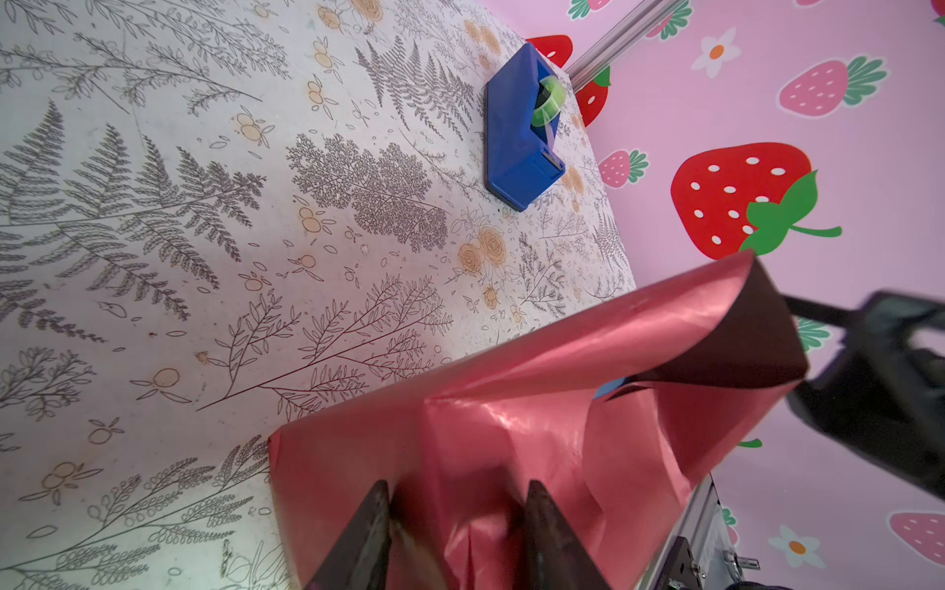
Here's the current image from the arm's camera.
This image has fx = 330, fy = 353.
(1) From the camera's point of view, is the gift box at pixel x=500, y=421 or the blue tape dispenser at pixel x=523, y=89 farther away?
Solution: the blue tape dispenser
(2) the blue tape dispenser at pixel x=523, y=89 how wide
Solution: 7.9 centimetres
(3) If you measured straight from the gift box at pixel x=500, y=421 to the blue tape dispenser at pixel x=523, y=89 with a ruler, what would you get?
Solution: 36.0 centimetres
